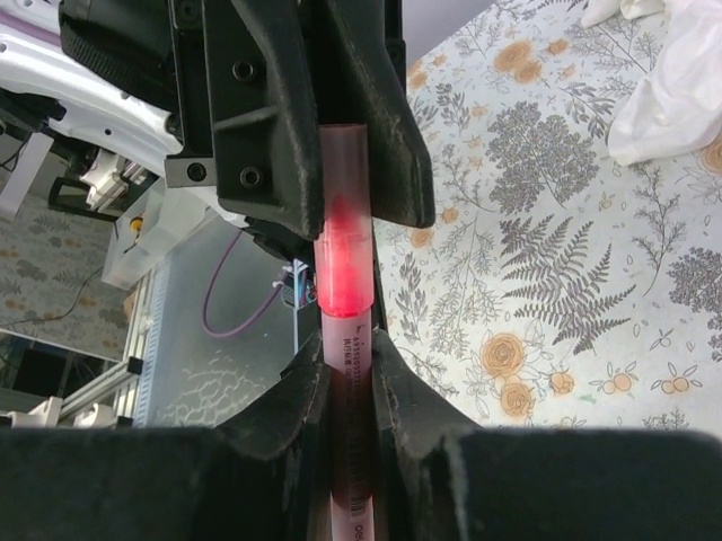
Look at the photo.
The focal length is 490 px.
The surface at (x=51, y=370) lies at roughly 8.0 ft from the camera.
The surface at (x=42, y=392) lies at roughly 7.8 ft from the camera.
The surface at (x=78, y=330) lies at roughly 7.0 ft from the camera.
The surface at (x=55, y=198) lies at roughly 6.0 ft from the camera.
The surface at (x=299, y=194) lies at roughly 0.3 ft from the camera.
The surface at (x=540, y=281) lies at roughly 1.4 ft from the camera.
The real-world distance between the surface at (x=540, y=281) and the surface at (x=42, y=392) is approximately 8.8 ft.
